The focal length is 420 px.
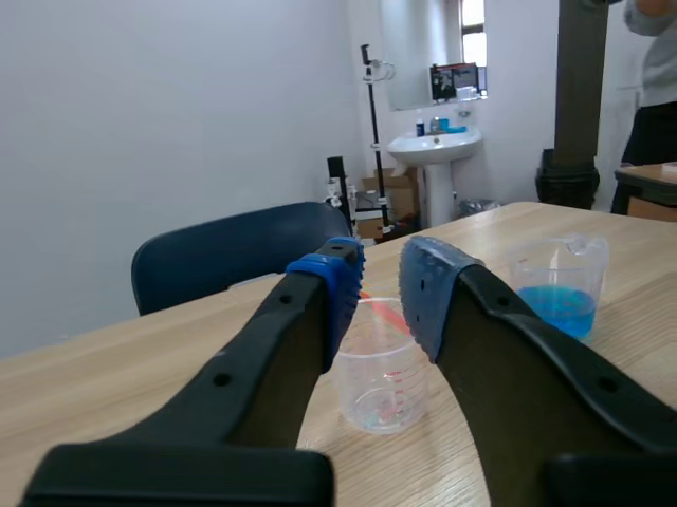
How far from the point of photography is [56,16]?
133.8cm

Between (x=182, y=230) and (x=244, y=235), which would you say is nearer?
(x=182, y=230)

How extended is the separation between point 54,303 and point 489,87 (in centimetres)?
238.6

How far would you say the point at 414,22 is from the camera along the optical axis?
2513 millimetres

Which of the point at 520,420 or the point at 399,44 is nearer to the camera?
the point at 520,420

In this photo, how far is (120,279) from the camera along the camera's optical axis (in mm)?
1623

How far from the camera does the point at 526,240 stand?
70.5cm

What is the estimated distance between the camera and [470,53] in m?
2.777

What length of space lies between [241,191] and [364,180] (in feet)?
2.812

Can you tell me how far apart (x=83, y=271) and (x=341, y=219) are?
1162mm

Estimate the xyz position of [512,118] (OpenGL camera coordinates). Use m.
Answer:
(0.978, 0.819, -2.375)

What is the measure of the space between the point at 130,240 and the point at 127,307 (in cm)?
27.7

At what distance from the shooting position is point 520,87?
2289mm

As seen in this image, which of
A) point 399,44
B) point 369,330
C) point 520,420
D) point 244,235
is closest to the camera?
point 520,420

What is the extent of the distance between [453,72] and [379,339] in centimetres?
270.6

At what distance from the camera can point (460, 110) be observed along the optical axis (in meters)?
2.480

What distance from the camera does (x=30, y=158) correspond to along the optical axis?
53.54 inches

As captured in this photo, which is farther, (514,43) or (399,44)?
(399,44)

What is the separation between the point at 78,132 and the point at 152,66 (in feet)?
1.209

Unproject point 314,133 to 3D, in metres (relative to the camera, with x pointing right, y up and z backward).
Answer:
(-0.140, 0.652, -2.124)

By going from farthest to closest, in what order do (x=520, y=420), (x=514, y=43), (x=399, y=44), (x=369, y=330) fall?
(x=399, y=44), (x=514, y=43), (x=369, y=330), (x=520, y=420)

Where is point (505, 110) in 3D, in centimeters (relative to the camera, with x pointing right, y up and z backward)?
(93.7, 86.9, -237.9)

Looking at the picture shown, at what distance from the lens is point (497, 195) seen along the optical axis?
2.581 meters
